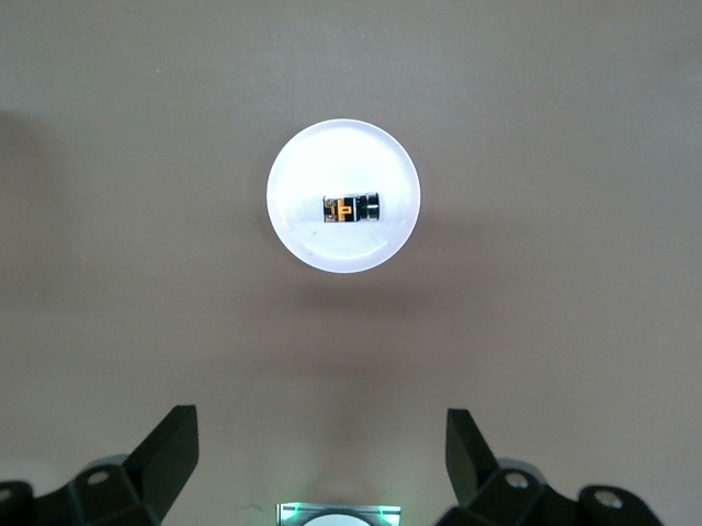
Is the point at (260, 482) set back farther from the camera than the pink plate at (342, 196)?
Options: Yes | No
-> Yes
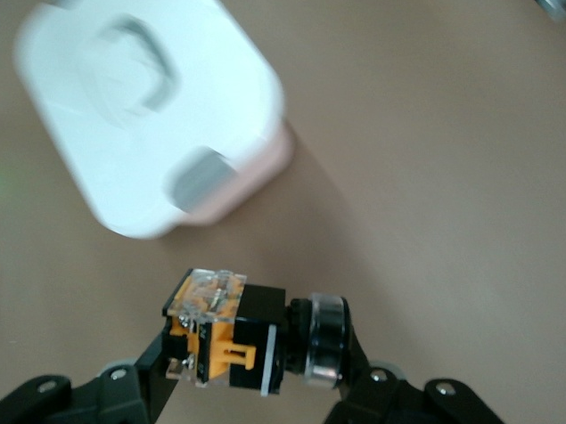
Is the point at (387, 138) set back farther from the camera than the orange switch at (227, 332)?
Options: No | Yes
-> Yes
